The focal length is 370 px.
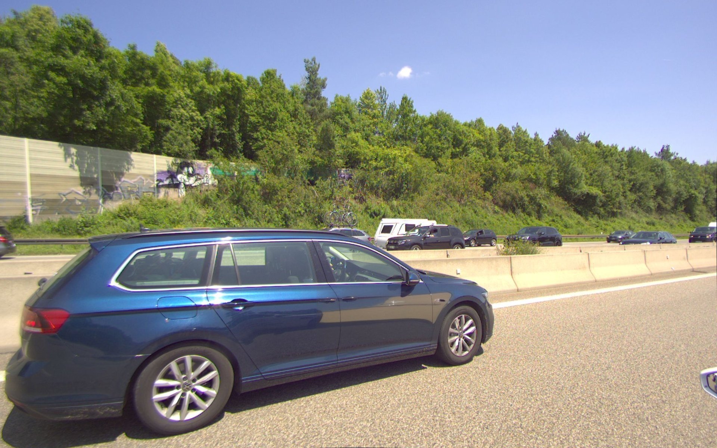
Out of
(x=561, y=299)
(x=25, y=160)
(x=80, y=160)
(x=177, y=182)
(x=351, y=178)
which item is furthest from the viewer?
(x=351, y=178)

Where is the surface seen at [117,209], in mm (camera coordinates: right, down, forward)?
(-17470, -1201, 26314)

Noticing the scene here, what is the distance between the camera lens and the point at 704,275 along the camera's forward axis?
459 inches

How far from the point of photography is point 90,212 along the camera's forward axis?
24570 millimetres

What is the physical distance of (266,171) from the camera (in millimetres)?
32883

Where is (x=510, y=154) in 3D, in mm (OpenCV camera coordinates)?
(25481, -11966, 62872)

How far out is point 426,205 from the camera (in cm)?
4522

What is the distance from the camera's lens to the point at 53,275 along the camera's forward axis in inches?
101

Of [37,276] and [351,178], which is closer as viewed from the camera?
[37,276]

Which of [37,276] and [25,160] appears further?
[25,160]

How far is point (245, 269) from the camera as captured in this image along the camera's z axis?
9.81 ft

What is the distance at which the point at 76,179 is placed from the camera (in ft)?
82.5

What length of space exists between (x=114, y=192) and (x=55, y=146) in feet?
14.7

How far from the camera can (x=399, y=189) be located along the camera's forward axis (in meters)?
45.2

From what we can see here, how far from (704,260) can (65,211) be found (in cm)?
3529

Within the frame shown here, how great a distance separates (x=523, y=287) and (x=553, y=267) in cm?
175

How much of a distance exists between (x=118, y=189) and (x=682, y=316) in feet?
105

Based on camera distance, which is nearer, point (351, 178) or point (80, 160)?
point (80, 160)

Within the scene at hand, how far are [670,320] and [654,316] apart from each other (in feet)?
0.85

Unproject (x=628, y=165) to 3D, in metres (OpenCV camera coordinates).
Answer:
(51.04, -11.14, 70.15)

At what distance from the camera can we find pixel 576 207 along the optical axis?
6381cm

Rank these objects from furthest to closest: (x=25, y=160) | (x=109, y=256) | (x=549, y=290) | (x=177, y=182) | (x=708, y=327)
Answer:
1. (x=177, y=182)
2. (x=25, y=160)
3. (x=549, y=290)
4. (x=708, y=327)
5. (x=109, y=256)

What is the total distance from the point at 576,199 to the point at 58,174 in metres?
67.6
